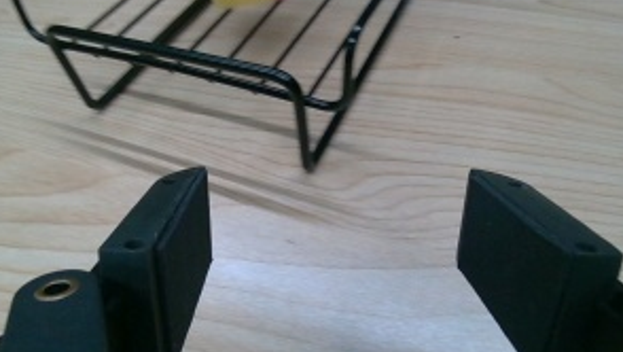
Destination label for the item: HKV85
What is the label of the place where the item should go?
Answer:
HKV85
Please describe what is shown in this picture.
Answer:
The picture shows a black wire rack with a partly visible yellow object on it, standing on a light wood-grain surface, with two dark gripper jaws in the foreground.
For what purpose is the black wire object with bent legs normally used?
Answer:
Holding or supporting items
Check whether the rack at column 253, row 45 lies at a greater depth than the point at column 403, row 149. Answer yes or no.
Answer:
yes
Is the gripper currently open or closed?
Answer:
The gripper is open.
